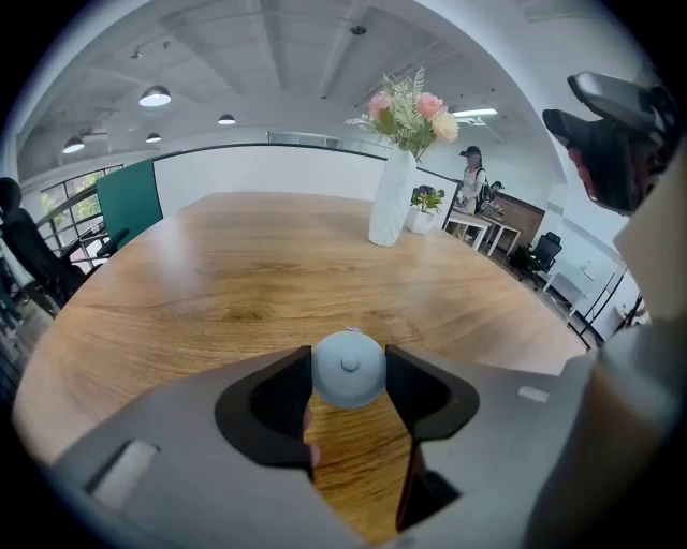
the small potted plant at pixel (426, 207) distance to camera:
43.8 cm.
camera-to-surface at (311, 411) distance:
9.2 cm.
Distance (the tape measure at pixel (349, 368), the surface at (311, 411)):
4.9 cm.
